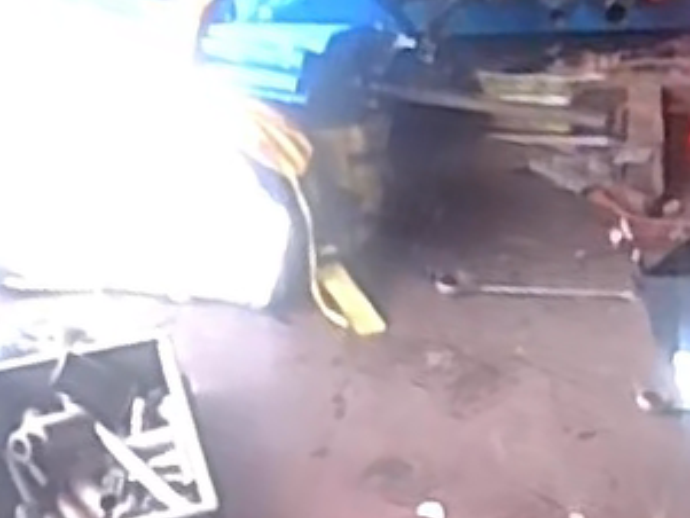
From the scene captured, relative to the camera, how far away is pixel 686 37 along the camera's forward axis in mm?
2266

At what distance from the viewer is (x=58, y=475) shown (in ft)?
4.311

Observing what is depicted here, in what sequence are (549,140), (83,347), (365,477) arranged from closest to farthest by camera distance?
(365,477) → (83,347) → (549,140)

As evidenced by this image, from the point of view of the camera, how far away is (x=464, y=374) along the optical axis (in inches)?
57.13

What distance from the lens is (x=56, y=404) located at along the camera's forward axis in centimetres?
139.8

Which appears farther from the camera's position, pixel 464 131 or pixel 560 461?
pixel 464 131

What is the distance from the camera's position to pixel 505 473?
1.280 meters

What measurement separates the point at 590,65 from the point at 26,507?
1.285 m

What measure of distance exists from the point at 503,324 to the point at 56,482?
1.654ft

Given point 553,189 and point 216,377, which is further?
point 553,189

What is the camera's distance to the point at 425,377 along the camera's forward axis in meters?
1.460

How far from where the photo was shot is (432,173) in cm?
194.7

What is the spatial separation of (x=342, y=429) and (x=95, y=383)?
0.250m

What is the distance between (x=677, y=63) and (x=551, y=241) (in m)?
0.695

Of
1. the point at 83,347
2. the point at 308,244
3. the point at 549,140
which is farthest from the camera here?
the point at 549,140

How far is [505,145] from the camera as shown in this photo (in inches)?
78.48

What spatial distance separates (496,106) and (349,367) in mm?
635

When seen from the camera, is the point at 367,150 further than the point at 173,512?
Yes

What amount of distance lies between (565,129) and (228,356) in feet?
2.280

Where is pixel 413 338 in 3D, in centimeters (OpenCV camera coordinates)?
(7.3, 8.4, 152.8)

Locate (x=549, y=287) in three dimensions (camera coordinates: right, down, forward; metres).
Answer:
(0.223, 0.031, 1.585)

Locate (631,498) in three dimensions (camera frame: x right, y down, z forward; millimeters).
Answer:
(243, 203, 1222)

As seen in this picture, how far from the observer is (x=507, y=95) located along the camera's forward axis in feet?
6.820
